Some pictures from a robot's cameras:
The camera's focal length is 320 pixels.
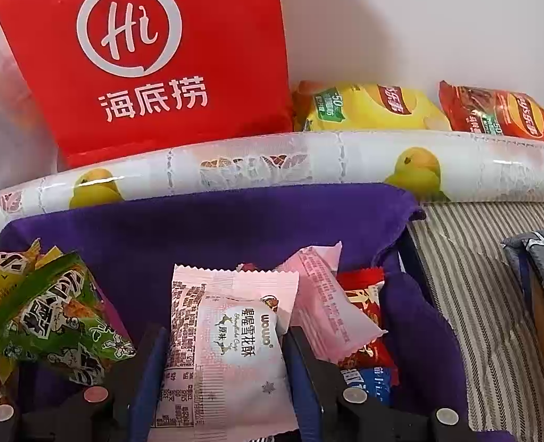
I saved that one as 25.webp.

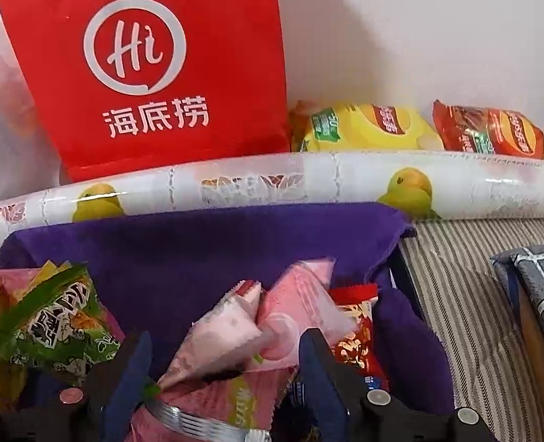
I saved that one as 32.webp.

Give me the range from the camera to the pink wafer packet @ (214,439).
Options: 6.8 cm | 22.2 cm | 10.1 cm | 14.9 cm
10.1 cm
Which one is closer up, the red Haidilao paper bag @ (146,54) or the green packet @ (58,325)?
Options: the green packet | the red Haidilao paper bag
the green packet
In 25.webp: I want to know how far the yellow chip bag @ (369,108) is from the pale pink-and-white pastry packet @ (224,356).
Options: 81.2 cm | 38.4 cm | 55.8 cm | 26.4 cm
26.4 cm
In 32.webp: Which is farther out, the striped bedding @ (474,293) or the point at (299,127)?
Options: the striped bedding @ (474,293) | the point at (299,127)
the point at (299,127)
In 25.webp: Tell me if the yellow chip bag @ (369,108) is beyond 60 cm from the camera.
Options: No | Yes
No
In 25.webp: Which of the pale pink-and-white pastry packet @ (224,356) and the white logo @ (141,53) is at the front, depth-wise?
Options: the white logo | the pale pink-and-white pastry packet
the pale pink-and-white pastry packet
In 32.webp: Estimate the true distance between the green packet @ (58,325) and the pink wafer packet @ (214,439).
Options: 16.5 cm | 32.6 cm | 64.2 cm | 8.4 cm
8.4 cm
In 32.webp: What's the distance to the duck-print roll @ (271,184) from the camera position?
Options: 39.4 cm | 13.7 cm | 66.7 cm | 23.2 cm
23.2 cm
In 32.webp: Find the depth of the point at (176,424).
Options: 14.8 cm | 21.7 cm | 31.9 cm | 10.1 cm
10.1 cm
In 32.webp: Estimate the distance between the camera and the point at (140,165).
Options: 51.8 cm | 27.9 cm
27.9 cm
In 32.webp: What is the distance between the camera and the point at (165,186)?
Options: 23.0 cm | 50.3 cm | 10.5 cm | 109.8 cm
23.0 cm
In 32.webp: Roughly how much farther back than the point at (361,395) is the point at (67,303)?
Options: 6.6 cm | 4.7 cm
4.7 cm
